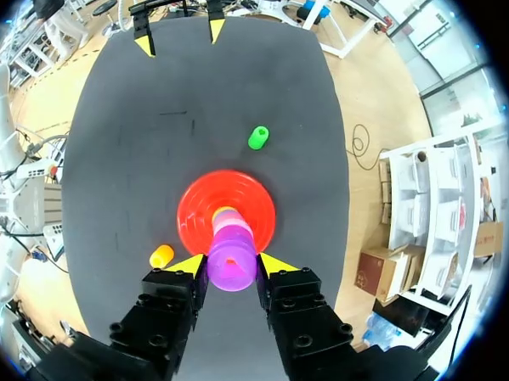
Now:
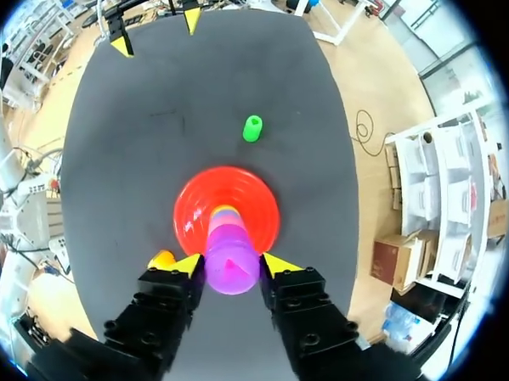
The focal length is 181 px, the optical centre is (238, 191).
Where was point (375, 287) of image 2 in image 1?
[358, 297]
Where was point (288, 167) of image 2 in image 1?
[287, 176]
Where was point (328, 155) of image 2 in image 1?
[324, 167]
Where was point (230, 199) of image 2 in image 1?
[232, 201]
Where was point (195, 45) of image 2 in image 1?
[210, 50]
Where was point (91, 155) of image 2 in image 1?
[96, 146]
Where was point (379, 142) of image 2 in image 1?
[373, 157]
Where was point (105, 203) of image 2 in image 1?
[108, 194]
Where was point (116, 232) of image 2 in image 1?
[117, 224]
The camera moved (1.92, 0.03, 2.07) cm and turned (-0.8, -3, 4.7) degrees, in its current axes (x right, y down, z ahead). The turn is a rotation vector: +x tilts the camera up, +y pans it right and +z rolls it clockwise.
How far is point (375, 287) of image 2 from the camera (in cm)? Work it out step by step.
Match in image 1: (358, 297)
Lens distortion: too large to triangulate
Estimated depth ≈ 105.9 cm
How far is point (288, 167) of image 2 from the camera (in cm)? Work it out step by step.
Match in image 1: (287, 176)
Lens distortion: small
Without the rotation = (287, 176) rotated by (0.8, 3, -4.7) degrees = (296, 169)
Shift in x = 296 − 288 = 8 px, too small to triangulate
Estimated depth ≈ 30.3 cm
